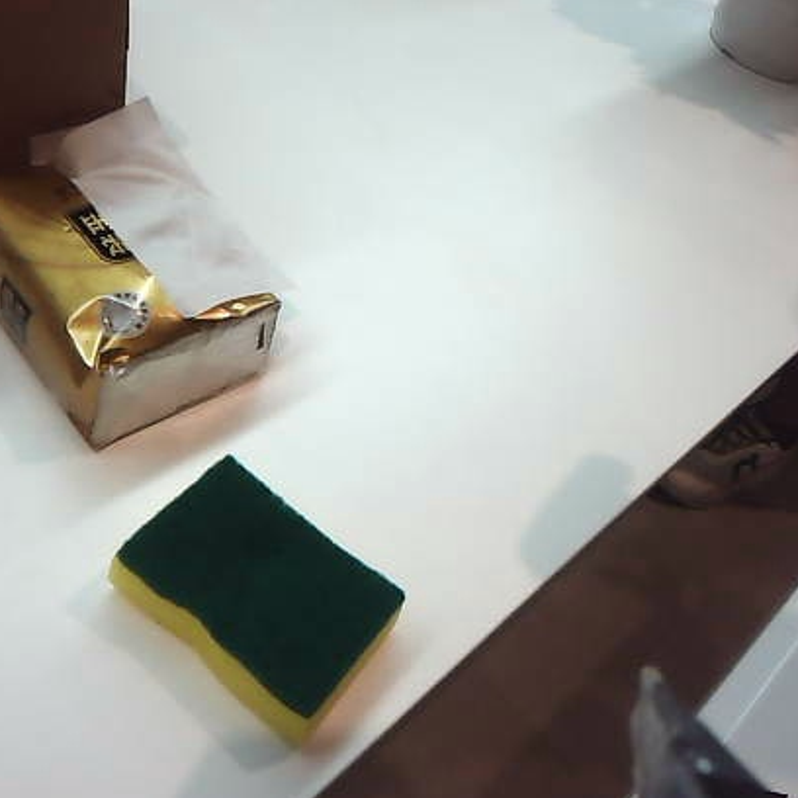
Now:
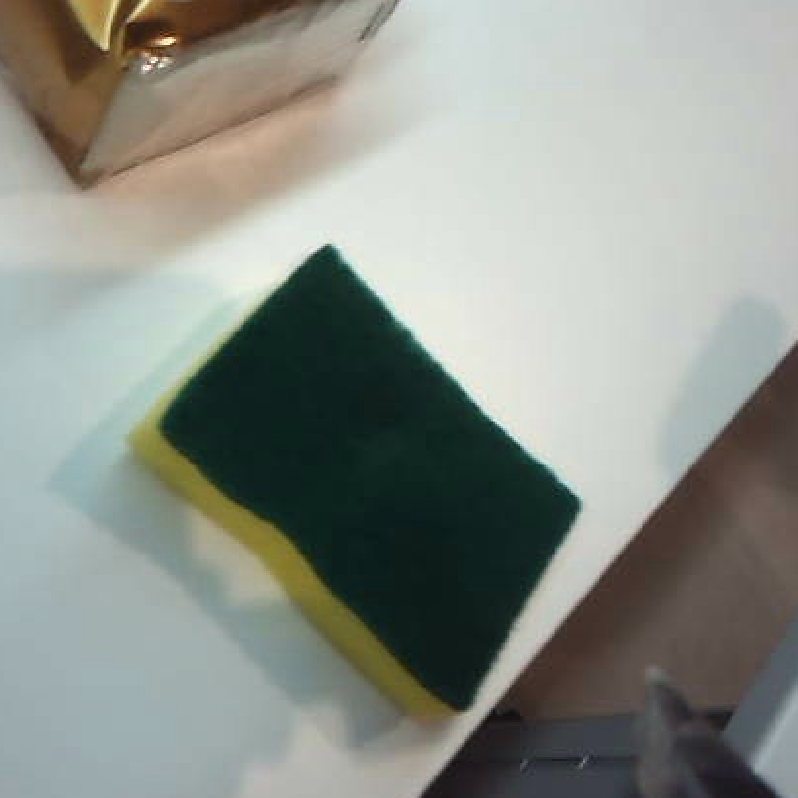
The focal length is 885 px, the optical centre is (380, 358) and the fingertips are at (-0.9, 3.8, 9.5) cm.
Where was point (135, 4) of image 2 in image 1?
[106, 343]
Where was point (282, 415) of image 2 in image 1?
[193, 548]
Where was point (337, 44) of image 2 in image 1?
[241, 352]
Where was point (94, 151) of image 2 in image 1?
[97, 425]
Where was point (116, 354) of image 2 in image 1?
[109, 536]
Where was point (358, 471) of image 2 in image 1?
[245, 580]
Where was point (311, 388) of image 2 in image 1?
[213, 532]
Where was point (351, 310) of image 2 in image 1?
[241, 489]
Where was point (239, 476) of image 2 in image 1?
[164, 580]
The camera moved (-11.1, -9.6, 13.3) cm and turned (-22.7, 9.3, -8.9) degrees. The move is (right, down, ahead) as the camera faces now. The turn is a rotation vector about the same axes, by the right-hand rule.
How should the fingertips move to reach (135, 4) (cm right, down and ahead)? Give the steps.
Match in image 1: (106, 343)
Lens distortion: small
With the camera's turn undone = (106, 343) rotated by (22.7, -9.3, 8.9) degrees = (-65, -110)
Parallax in x = -65 - 135 = -200 px
Pixels from centre = -65 - 380 = -445 px
Depth = (focal length × move right - pixels from centre × move ahead) / parallax = (885 × (-11.1) - (-445) × 13.3) / (-200) = (-9823.5 - (-5918.5)) / (-200) = -3905 / (-200) = 19.5 cm
Right of the camera = (x - centre x) × depth / focal length = (135 - 380) × 19.5 / 885 = -5.4 cm
Down from the camera = (y - centre y) × depth / focal length = (4 - 358) × 19.5 / 885 = -7.8 cm
From the fingertips = (right, down, depth) - fingertips = (-5.4, -7.8, 19.5) - (-0.9, 3.8, 9.5) = (-4.5, -11.6, 10.0) cm
Between the fingers? no
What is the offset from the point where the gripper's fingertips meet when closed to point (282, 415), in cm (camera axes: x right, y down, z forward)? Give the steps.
Match in image 1: (193, 548)
Lens distortion: small
With the camera's turn undone = (193, 548) rotated by (22.7, -9.3, 8.9) degrees = (34, 149)
Parallax in y = 149 - 415 = -266 px
Pixels from centre = 149 - 358 = -209 px
Depth = (focal length × move down - pixels from centre × move ahead) / parallax = (885 × (-9.6) - (-209) × 13.3) / (-266) = (-8496 - (-2779.7)) / (-266) = -5716.3 / (-266) = 21.5 cm
Right of the camera = (x - centre x) × depth / focal length = (282 - 380) × 21.5 / 885 = -2.4 cm
Down from the camera = (y - centre y) × depth / focal length = (415 - 358) × 21.5 / 885 = 1.4 cm
From the fingertips = (right, down, depth) - fingertips = (-2.4, 1.4, 21.5) - (-0.9, 3.8, 9.5) = (-1.5, -2.4, 12.0) cm
Between the fingers? no
